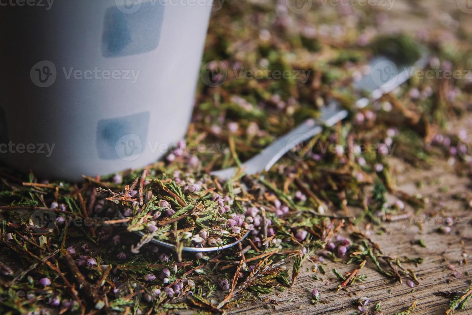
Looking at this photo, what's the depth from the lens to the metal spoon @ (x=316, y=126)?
0.218m.
